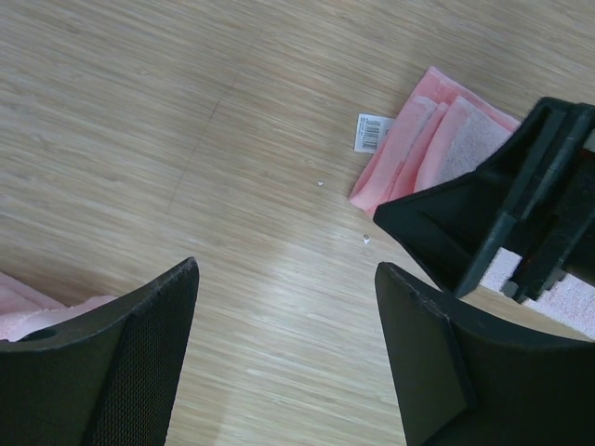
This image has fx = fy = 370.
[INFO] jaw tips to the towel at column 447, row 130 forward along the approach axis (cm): 16
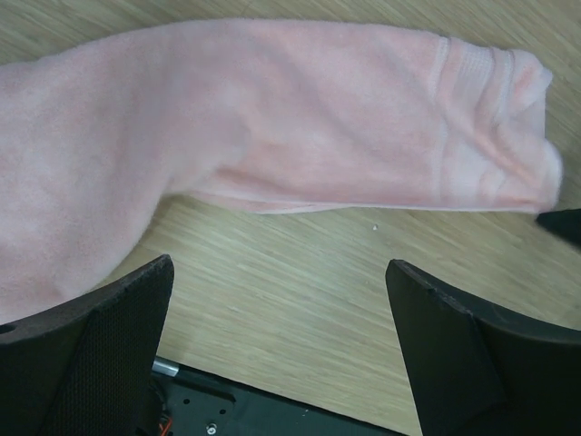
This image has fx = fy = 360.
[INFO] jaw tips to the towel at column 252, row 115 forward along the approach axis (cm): 20
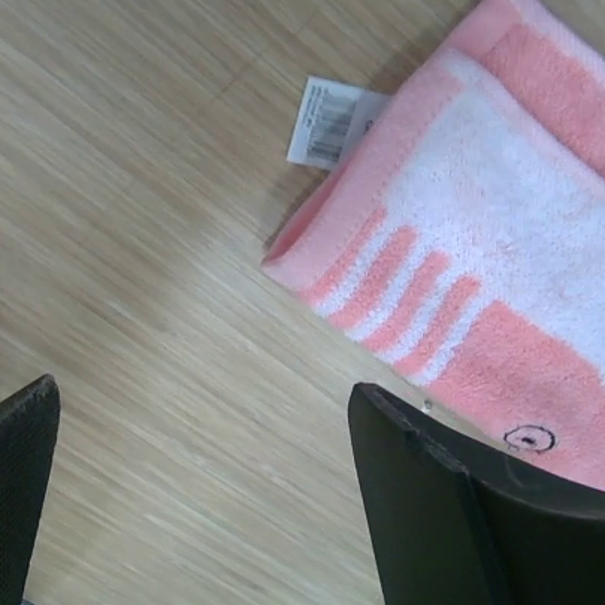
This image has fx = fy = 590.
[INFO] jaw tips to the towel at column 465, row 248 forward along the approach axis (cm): 8
